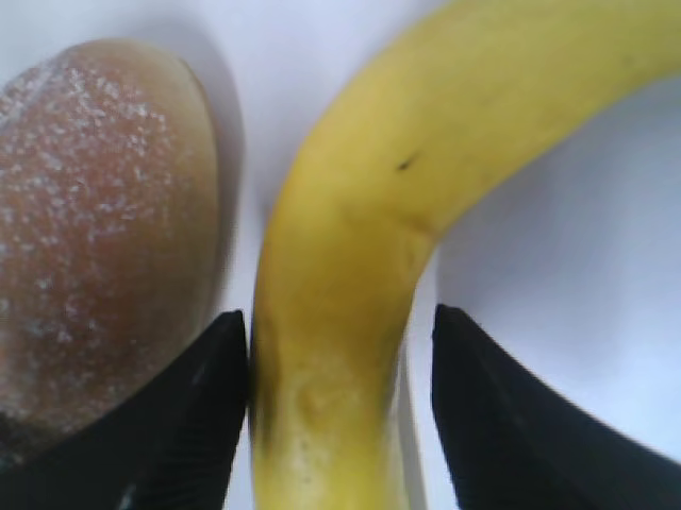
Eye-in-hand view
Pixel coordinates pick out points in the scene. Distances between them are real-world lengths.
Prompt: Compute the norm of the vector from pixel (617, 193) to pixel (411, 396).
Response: 2.9 inches.

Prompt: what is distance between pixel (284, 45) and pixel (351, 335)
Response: 3.1 inches.

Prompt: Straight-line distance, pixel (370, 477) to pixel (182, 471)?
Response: 1.9 inches.

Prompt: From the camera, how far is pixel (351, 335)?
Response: 4.1 inches.

